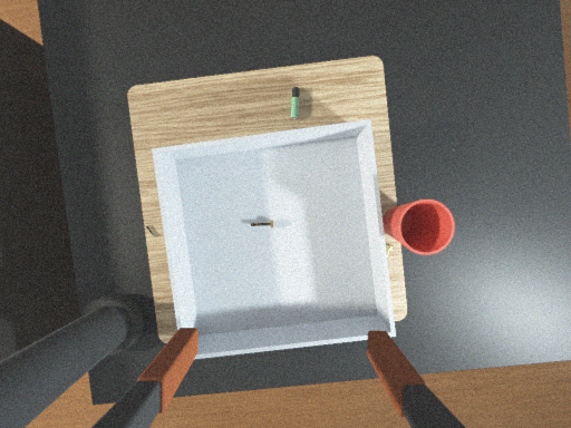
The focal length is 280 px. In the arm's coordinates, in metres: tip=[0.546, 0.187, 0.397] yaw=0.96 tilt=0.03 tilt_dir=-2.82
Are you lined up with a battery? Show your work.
Battery: pixel (294, 103)
Spot straight below the gripper: (289, 242)
Gap right in the picture ≈ 0.005 m
Gap up in the picture ≈ 0.206 m
Picture right, in the arm's axes = (cos(yaw), sin(yaw)) = (cos(0.96), sin(0.96)) = (0.574, 0.819)
Picture up, in the arm's axes = (-sin(yaw), cos(yaw)) = (-0.819, 0.574)
Move = gap right × picture right + gap up × picture up = 0.005 × (0.574, 0.819) + 0.206 × (-0.819, 0.574) = (-0.166, 0.122) m
Target = tip + move = (0.546, 0.187) + (-0.166, 0.122) = (0.380, 0.309) m
Distance to move = √((-0.166)² + 0.122²) = 0.206 m
Lined up (within 0.02 m)? 0.206 ≥ 0.02, so no
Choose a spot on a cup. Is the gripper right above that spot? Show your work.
Cup: pixel (421, 225)
Spot straight below the gripper: (289, 242)
Gap right in the picture ≈ 0.186 m
Gap up in the picture ≈ 0.030 m
Picture right, in the arm's axes = (cos(yaw), sin(yaw)) = (cos(0.96), sin(0.96)) = (0.574, 0.819)
Picture up, in the arm's axes = (-sin(yaw), cos(yaw)) = (-0.819, 0.574)
Move = gap right × picture right + gap up × picture up = 0.186 × (0.574, 0.819) + 0.030 × (-0.819, 0.574) = (0.082, 0.170) m
Target = tip + move = (0.546, 0.187) + (0.082, 0.170) = (0.628, 0.357) m
Distance to move = √(0.082² + 0.170²) = 0.189 m
Lined up (within 0.02 m)? 0.189 ≥ 0.02, so no
